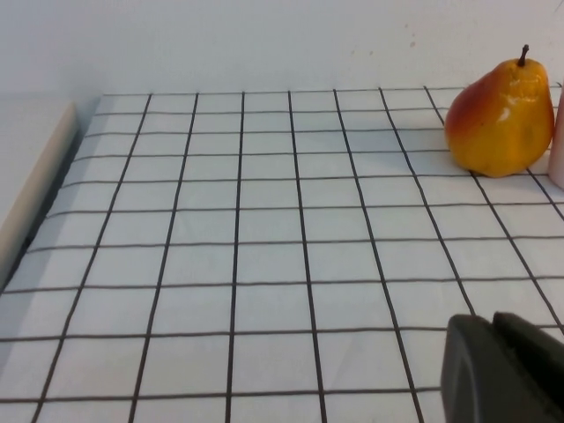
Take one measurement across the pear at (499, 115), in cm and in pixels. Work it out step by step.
True size ≈ 8.1 cm
Endpoints: (476, 82), (534, 162)
Apparent size = √((534 − 476)² + (162 − 82)²) = 99 px
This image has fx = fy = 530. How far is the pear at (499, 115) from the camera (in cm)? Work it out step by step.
Depth = focal length × true size / apparent size = 530 × 8.1 / 99 = 43.4 cm
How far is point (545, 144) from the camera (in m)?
0.44
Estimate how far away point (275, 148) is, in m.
0.50
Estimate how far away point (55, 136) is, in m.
0.53
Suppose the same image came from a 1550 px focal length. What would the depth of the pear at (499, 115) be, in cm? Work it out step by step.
Depth = focal length × true size / apparent size = 1550 × 8.1 / 99 = 126.8 cm
